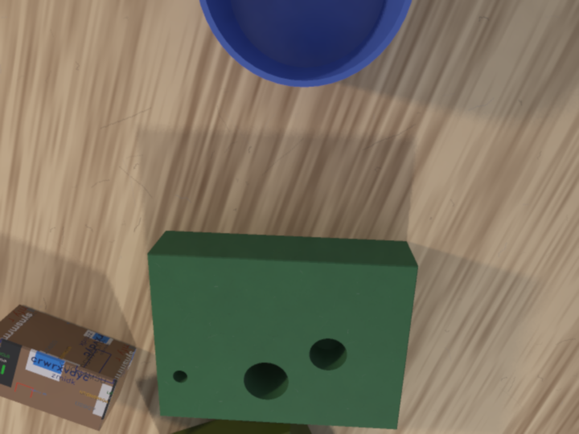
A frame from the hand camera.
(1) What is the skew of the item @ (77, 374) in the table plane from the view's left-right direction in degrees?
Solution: ~23°
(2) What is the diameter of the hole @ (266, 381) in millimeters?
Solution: ~21 millimetres
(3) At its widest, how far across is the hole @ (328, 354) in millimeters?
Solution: ~17 millimetres
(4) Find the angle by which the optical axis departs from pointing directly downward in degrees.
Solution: ~20°
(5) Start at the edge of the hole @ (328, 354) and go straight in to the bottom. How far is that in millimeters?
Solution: ~16 millimetres
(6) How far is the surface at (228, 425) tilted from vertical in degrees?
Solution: ~0°
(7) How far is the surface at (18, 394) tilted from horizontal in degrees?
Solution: ~0°
